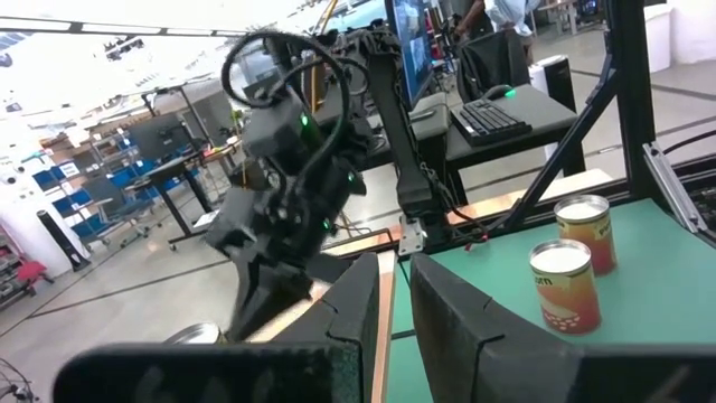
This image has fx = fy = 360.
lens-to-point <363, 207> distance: 3.15 m
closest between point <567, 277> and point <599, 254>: point <567, 277>
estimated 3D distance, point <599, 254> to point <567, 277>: 0.13 m
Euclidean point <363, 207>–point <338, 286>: 3.07 m
